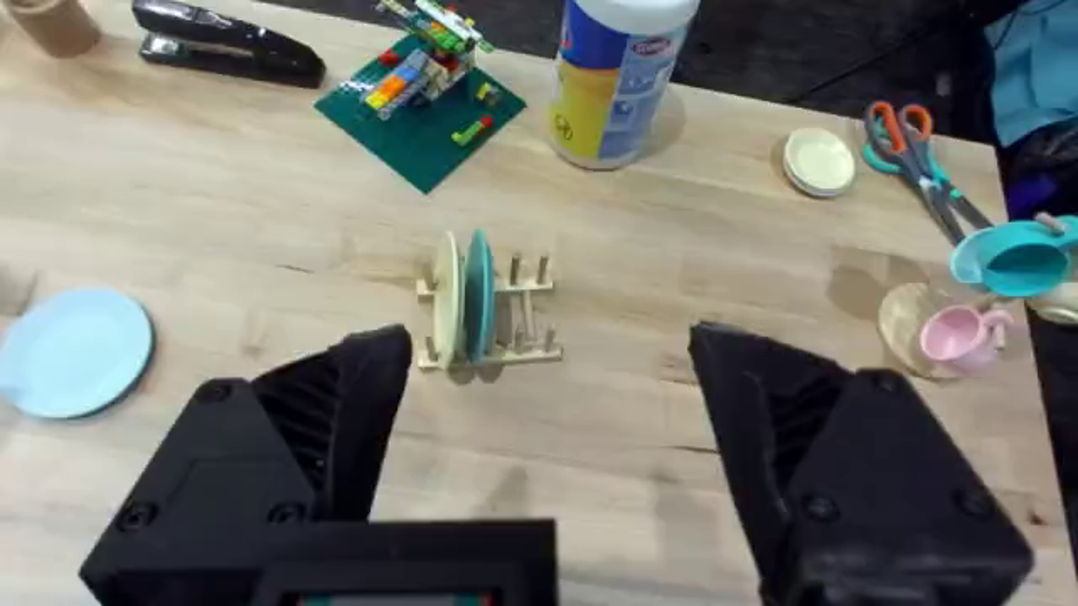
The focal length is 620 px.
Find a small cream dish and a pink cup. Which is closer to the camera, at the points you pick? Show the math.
Small cream dish: at (819, 164), depth ~ 67.1 cm
Pink cup: at (952, 334), depth ~ 56.7 cm
Compare the depths: 56.7 < 67.1
Closer to the camera: pink cup
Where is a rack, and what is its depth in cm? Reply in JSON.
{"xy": [526, 320], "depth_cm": 57.4}
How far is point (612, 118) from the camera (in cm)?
57.5
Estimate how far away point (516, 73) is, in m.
0.697
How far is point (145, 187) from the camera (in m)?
0.591
